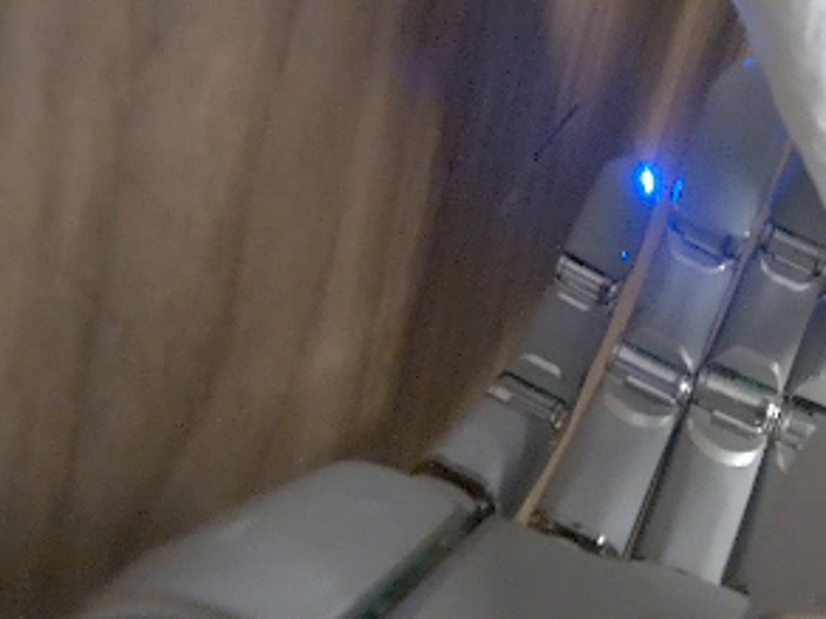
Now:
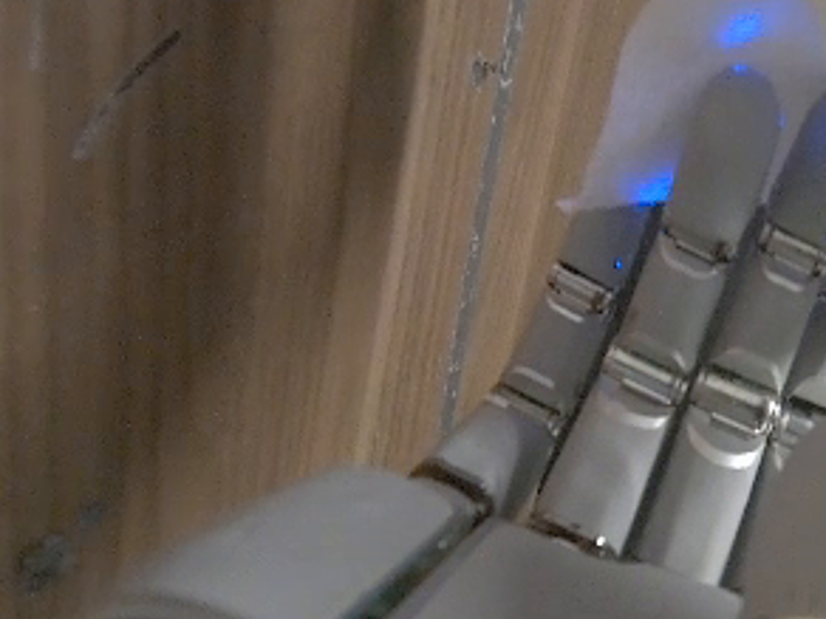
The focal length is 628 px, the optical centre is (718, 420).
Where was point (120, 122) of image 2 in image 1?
[528, 174]
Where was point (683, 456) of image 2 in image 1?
moved
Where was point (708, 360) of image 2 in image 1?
moved
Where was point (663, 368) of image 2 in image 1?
moved
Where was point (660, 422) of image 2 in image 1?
moved
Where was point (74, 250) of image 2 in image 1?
[482, 279]
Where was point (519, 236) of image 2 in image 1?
hidden
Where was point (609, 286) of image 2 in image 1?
moved
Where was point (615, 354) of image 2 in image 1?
moved
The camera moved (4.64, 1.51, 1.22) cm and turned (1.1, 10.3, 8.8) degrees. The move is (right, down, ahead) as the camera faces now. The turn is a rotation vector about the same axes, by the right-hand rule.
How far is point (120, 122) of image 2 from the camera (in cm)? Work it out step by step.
In image 1: (528, 174)
Lens distortion: small, but non-square pixels can throw off triangulation
Depth ≈ 13.8 cm
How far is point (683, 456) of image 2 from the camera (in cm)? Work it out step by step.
In image 1: it moved, so can't triangulate
Depth ≈ 10.7 cm
